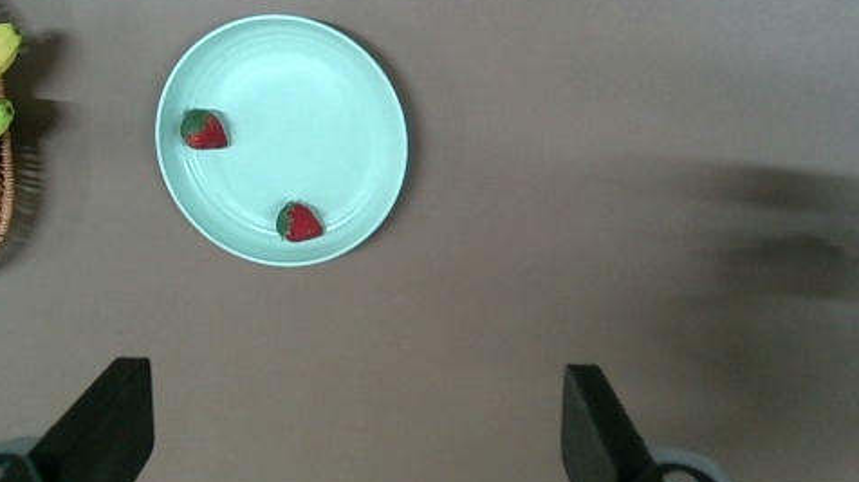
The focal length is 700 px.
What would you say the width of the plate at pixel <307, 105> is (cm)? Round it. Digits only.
20
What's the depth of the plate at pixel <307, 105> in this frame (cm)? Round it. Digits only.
55
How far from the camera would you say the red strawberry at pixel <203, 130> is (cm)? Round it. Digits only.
54
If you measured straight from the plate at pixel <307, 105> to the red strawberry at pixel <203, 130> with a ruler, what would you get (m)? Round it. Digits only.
0.08
